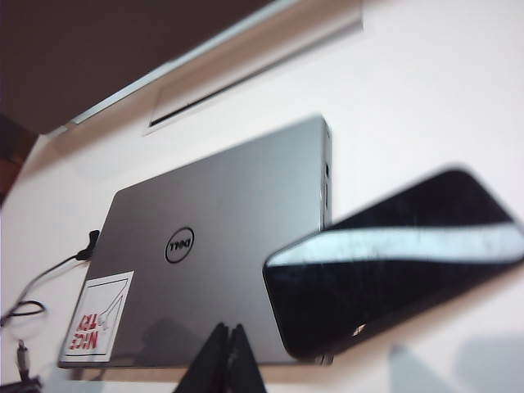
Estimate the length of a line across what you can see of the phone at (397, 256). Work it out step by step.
Actual size: about 16.5 cm
Edge pixels: (276, 317), (500, 206)
Apparent size = sqrt((500 - 276)^2 + (317 - 206)^2) = 250 px
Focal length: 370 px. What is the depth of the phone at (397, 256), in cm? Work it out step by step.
Depth = focal length * actual size / apparent size = 370 * 16.5 / 250 = 24.4 cm
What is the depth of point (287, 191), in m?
0.332
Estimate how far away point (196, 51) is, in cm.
66.4
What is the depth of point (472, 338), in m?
0.213
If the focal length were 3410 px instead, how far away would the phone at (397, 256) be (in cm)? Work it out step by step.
Depth = focal length * actual size / apparent size = 3410 * 16.5 / 250 = 225.1 cm
